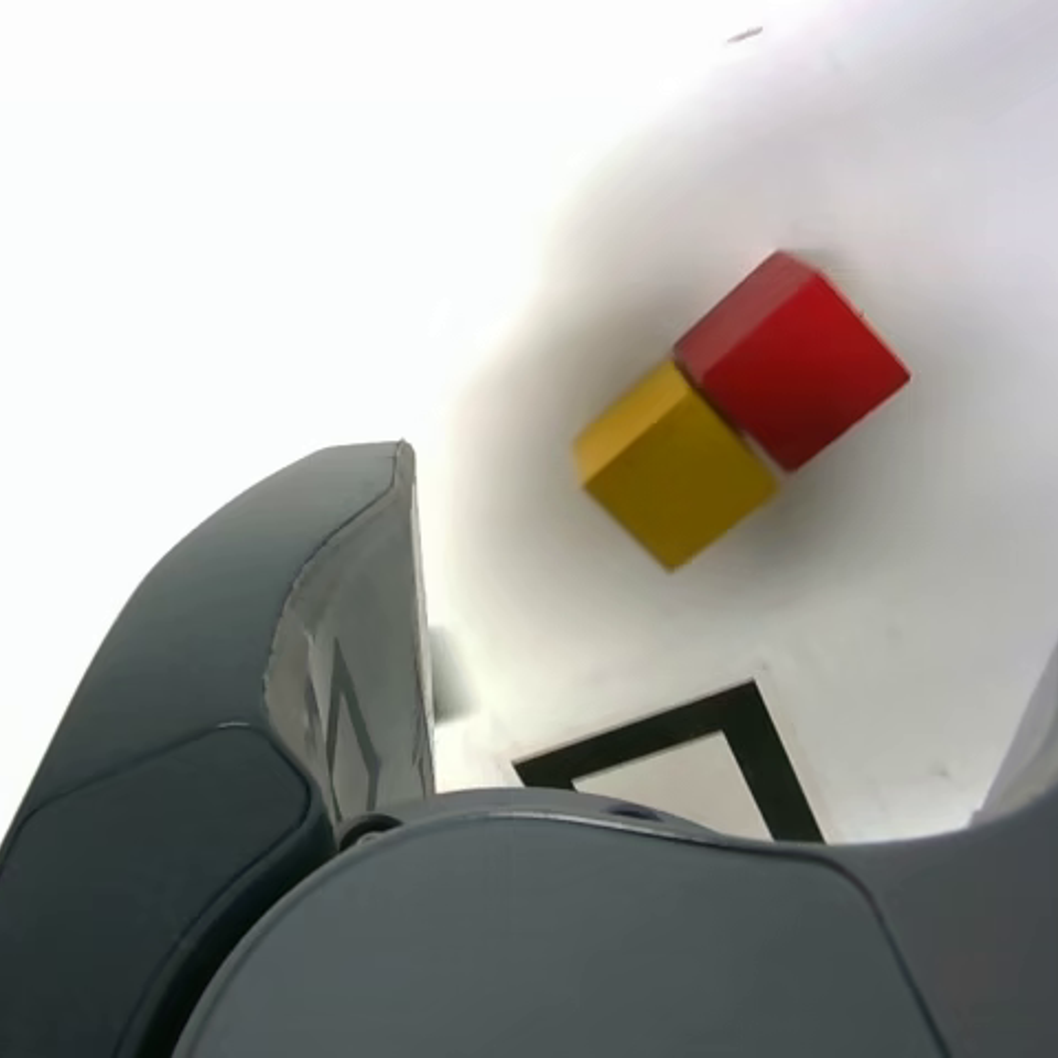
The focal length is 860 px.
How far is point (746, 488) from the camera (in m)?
0.24
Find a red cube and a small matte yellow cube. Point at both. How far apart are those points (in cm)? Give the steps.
Red cube: at (785, 358), depth ~ 22.5 cm
Small matte yellow cube: at (662, 461), depth ~ 24.1 cm
Offset in the image plane ~ 3.8 cm
Depth offset = 24.1 - 22.5 = 1.6 cm
Total distance = sqrt(offset in the image plane**2 + depth offset**2) = sqrt(3.8**2 + 1.6**2) = 4.1 cm
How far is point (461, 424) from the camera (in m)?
0.28
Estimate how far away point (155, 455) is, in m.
0.30
